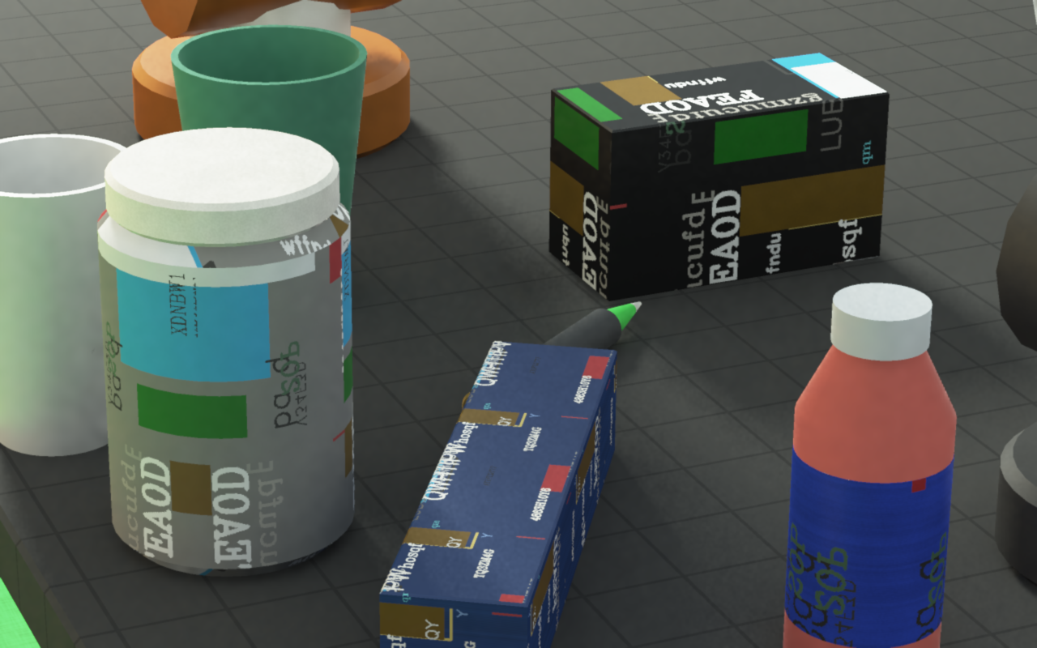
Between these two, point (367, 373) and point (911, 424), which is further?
point (367, 373)

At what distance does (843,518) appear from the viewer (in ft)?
2.907

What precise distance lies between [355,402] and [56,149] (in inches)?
5.80

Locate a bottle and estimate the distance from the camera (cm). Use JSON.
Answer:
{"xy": [871, 481], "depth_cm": 87.9}

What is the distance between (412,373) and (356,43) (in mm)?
142

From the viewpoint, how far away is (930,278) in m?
1.223

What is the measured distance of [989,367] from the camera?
1.138 m

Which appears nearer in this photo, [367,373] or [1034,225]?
[1034,225]

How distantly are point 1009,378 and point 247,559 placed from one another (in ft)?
1.082

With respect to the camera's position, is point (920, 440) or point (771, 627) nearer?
point (920, 440)

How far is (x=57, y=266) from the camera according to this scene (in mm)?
1021

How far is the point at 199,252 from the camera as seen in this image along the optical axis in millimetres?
925

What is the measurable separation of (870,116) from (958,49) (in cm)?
31.7

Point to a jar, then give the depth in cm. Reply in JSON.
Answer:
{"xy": [228, 350], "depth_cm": 93.4}

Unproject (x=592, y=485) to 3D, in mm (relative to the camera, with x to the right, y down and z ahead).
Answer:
(26, 56, 1006)

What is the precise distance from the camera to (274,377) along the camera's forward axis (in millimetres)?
942

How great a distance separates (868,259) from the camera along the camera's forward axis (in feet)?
4.074

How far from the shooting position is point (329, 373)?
0.959 metres

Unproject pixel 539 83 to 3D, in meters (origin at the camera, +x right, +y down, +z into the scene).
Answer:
(0.010, -0.121, 1.458)
